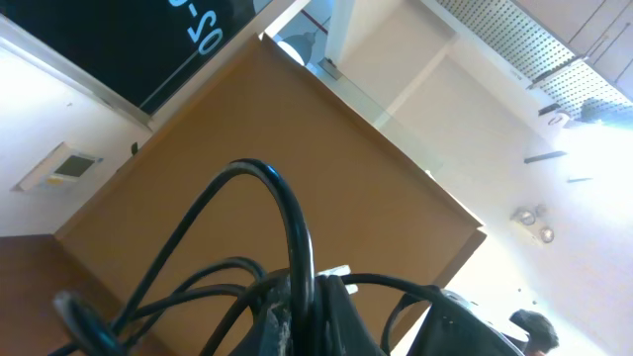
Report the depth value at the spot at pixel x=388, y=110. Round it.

222 centimeters

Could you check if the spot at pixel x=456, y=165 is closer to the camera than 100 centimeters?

No

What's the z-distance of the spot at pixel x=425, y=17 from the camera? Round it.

227 centimeters

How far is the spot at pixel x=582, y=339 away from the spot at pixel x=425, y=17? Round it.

263 centimeters

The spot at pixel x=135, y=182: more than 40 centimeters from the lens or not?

Yes

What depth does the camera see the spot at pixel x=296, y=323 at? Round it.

8 centimeters

